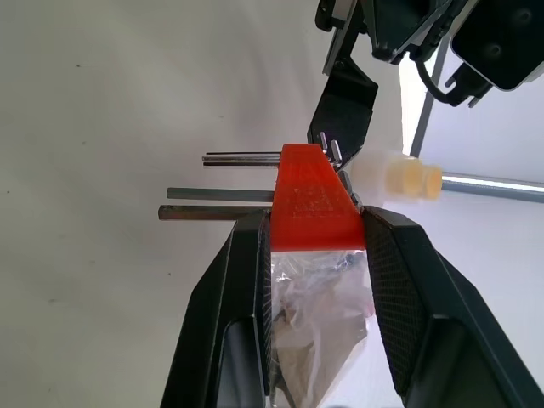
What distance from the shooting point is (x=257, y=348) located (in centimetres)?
6.2

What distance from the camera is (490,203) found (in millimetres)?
850

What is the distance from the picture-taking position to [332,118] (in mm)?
190

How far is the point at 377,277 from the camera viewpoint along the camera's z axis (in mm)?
83

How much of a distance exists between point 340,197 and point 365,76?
11.6 cm

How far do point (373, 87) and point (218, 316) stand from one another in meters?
0.174

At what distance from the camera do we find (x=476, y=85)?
178 millimetres

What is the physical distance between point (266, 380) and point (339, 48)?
0.171 metres

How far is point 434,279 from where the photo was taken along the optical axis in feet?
0.206

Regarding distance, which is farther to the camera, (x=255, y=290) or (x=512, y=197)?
(x=512, y=197)

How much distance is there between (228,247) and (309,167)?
56mm

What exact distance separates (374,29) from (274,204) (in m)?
0.106

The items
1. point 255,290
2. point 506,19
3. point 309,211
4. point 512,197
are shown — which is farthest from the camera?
point 512,197

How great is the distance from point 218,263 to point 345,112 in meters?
0.148

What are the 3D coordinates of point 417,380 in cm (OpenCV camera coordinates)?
(2.9, 3.4, 6.4)

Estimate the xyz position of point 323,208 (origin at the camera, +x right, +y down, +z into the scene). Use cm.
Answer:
(1.6, 0.2, 10.0)

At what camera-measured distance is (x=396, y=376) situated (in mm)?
70

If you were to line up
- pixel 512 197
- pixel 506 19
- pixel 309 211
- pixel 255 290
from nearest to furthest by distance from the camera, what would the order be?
1. pixel 255 290
2. pixel 309 211
3. pixel 506 19
4. pixel 512 197

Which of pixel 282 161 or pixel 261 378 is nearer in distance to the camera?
pixel 261 378

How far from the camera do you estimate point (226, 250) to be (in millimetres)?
73

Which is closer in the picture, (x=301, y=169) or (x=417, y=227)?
(x=417, y=227)

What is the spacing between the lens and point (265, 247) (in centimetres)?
7.9

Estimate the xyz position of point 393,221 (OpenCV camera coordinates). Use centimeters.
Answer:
(3.0, 0.4, 8.0)
